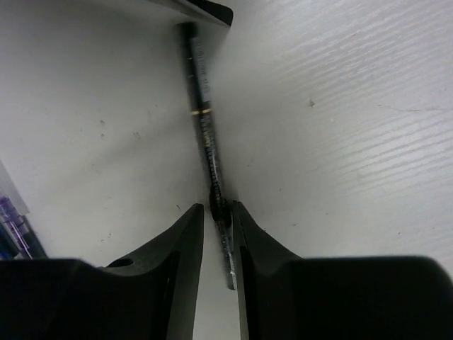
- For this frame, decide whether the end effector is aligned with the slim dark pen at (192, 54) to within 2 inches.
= no
